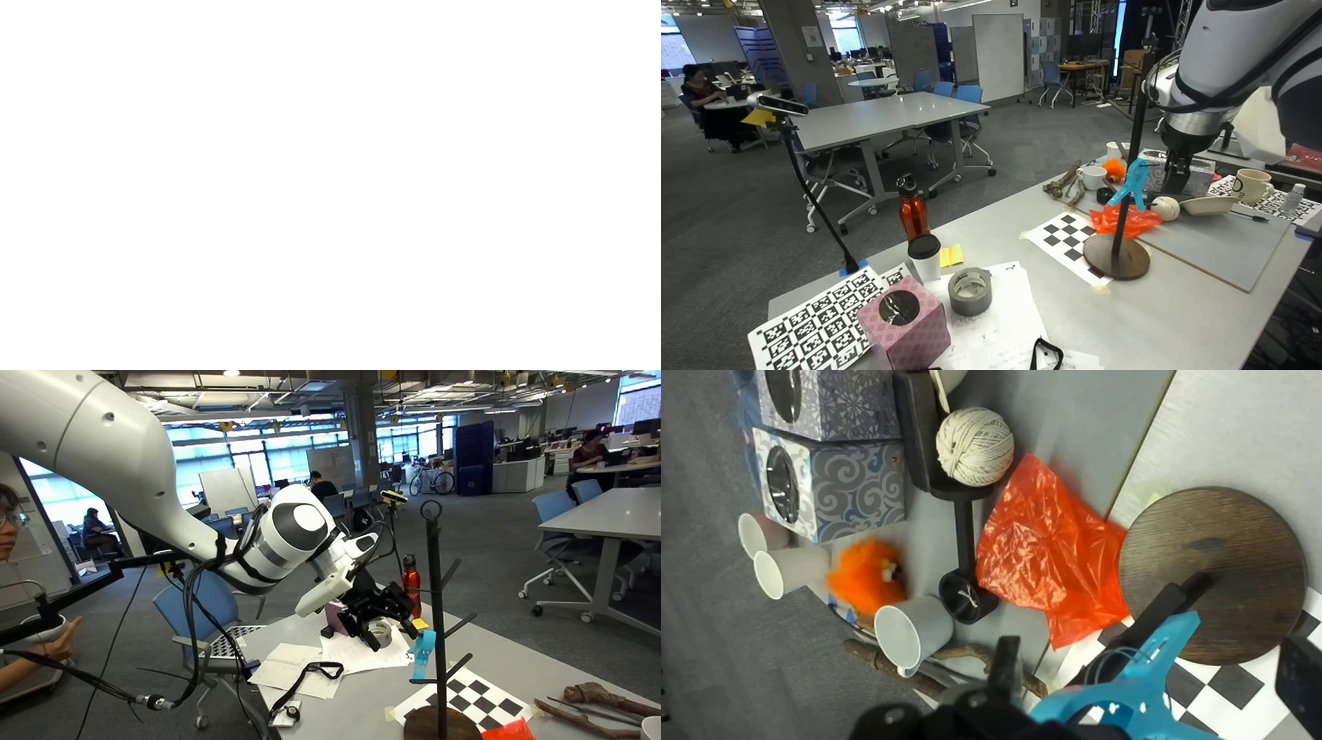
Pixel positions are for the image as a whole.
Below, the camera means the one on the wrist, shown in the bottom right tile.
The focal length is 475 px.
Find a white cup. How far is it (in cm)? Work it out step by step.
Pixel: (913, 631)
Opposite edges: (897, 604), (931, 654)
Span in pixels = √((931 − 897)² + (654 − 604)²) = 60 px
Real span ≈ 8.2 cm
Depth = focal length × real span ÷ span in pixels = 475 × 8.2 ÷ 60 = 64.9 cm
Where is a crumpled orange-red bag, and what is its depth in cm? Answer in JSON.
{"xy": [1053, 552], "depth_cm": 51.5}
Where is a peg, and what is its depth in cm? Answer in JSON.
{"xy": [1154, 697], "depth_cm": 23.5}
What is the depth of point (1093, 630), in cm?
53.5
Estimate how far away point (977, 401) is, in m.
0.539
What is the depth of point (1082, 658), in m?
0.570
